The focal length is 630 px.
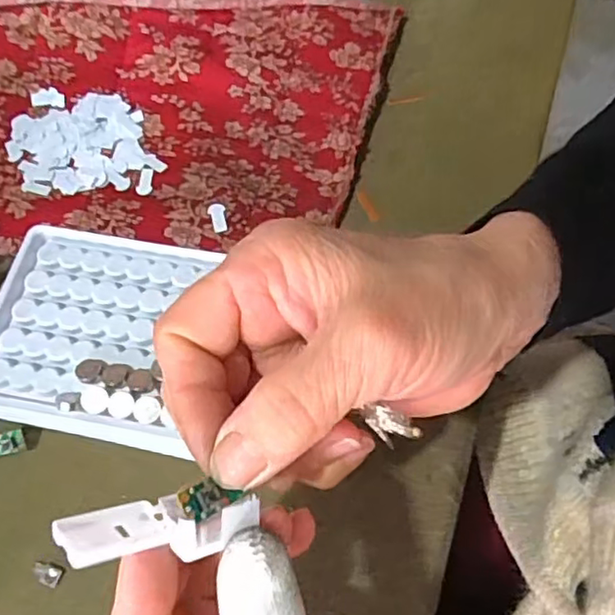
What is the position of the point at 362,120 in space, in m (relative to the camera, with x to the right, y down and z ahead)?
(0.032, -0.111, 0.381)

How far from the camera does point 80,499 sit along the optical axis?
27.3cm

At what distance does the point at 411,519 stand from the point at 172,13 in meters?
0.323

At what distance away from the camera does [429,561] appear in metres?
0.268

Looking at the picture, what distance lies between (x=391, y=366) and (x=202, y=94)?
27.3 centimetres

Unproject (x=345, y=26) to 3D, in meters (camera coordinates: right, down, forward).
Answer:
(0.023, -0.177, 0.406)

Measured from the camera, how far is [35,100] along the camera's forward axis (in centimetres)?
38.5

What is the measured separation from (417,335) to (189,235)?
0.662 ft

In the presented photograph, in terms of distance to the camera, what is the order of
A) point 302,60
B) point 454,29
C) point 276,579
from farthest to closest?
point 454,29 > point 302,60 > point 276,579

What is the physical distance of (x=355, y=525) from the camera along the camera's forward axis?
27.4 cm

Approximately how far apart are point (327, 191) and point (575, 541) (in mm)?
214

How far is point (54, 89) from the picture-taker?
383mm

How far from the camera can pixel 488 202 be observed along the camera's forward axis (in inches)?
15.04

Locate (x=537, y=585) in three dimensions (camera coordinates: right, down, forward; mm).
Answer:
(103, 126, 285)

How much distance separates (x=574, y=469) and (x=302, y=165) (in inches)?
8.38

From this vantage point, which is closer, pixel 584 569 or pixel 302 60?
pixel 584 569

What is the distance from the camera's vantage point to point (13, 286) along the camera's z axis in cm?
29.7

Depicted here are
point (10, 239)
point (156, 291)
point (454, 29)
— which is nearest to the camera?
point (156, 291)

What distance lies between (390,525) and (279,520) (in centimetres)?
10.7

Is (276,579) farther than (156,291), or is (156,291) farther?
(156,291)

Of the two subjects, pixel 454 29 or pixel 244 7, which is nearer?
pixel 244 7

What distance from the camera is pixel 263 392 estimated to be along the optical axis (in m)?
0.170

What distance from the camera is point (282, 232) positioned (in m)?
0.185
